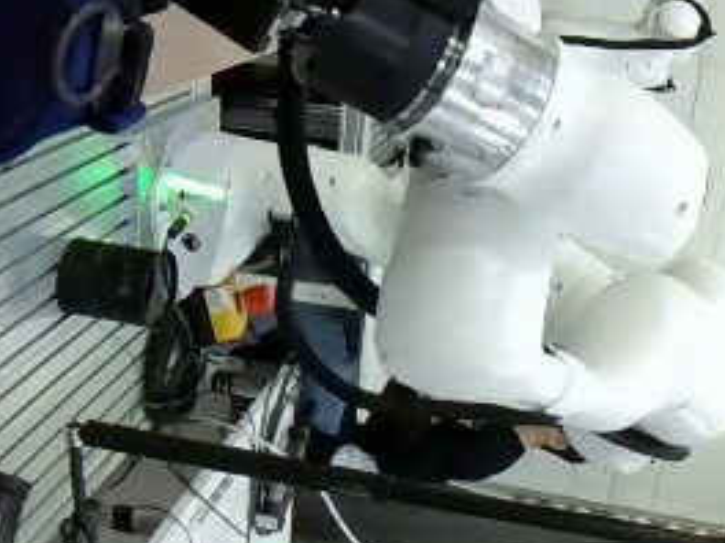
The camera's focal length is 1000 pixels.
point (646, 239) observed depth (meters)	0.516
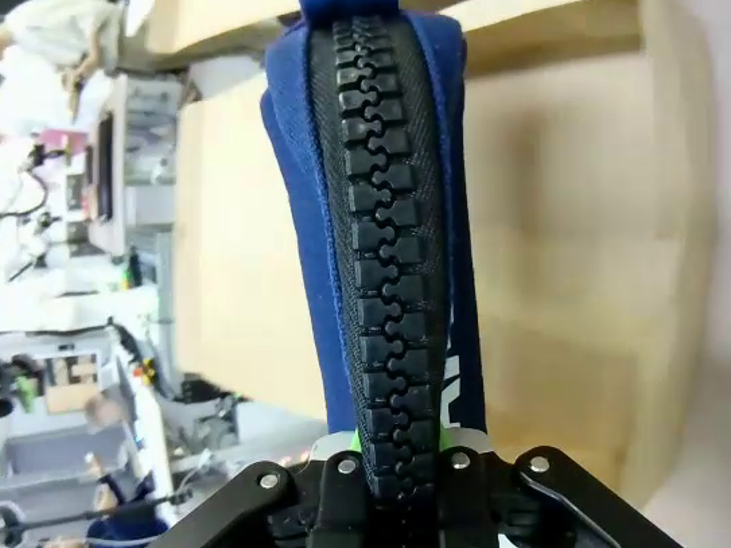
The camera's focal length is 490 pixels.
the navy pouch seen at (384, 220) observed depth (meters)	0.089
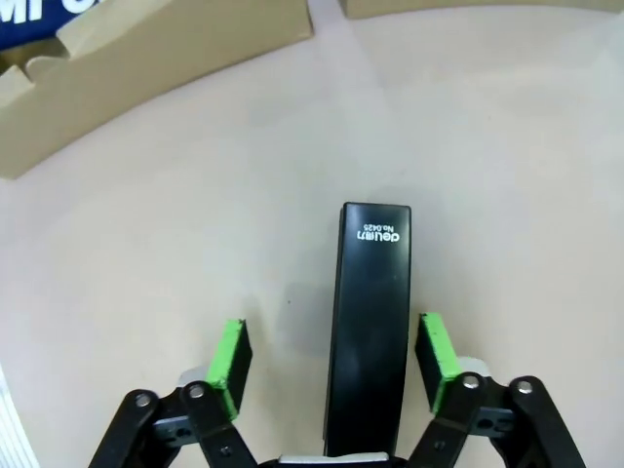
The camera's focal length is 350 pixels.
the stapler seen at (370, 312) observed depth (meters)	0.128
